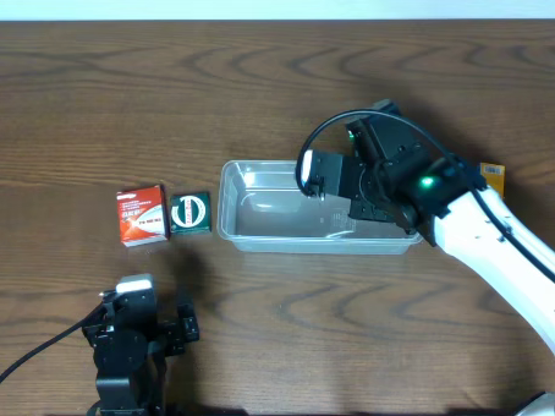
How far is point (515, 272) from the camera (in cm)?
47.8
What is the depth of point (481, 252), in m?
0.505
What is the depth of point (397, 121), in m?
0.589
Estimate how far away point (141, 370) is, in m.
0.599
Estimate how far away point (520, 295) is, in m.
0.482
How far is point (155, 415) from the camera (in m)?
0.653
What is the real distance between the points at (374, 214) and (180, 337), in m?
0.300
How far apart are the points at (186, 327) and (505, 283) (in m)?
0.434
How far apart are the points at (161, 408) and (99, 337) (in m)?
0.127
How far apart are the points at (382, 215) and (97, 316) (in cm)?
39.0
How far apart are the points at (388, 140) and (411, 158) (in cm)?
3.3
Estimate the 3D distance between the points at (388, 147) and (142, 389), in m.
0.376
